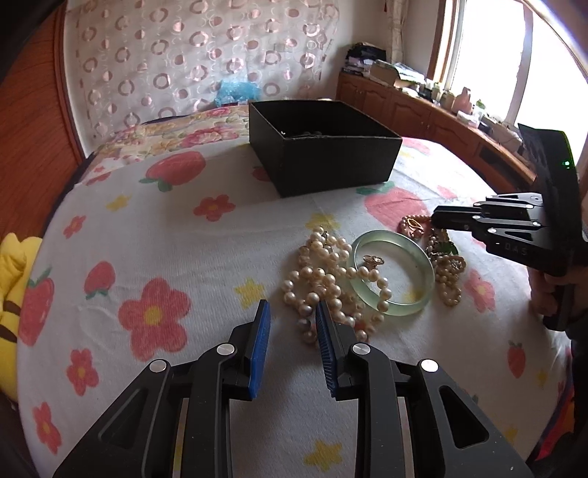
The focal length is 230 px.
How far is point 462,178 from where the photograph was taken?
28.3cm

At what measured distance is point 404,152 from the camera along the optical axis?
0.988 ft

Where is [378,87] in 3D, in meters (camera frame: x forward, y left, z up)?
(1.364, -0.675, 1.291)

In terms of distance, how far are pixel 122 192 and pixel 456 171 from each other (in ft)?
1.592

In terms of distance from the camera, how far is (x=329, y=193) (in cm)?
20.8

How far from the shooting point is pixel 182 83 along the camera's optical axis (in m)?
1.315

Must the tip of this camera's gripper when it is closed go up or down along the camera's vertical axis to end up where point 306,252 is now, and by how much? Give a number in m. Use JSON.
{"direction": "up", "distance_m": 0.033}

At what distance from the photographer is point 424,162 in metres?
0.291

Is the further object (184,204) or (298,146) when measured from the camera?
(184,204)

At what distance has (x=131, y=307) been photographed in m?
0.120

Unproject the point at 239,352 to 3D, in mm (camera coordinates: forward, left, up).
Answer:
(77, 20, -38)

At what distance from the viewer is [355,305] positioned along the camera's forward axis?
130 mm

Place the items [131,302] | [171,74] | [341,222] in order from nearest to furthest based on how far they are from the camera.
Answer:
[131,302]
[341,222]
[171,74]

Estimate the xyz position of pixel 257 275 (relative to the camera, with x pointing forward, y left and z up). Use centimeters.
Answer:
(14.6, 2.4, -1.7)

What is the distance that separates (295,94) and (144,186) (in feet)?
6.784

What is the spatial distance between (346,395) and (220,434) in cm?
4.3

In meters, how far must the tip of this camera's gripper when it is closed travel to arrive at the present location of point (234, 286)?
0.040

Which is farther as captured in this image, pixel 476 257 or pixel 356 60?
pixel 356 60

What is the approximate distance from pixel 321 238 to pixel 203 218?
0.324 ft

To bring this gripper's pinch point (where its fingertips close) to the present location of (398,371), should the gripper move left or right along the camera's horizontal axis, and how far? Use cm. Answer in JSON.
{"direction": "right", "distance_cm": 3.8}

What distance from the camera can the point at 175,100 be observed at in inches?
55.21

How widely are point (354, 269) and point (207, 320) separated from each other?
0.314 ft

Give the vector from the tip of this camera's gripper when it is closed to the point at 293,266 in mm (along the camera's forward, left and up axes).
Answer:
(22, 0, 23)

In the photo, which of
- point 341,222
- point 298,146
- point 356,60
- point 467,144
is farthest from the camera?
point 356,60

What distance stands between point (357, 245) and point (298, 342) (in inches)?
3.19

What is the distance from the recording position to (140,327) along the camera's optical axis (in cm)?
11.3

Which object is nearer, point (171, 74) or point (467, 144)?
point (467, 144)
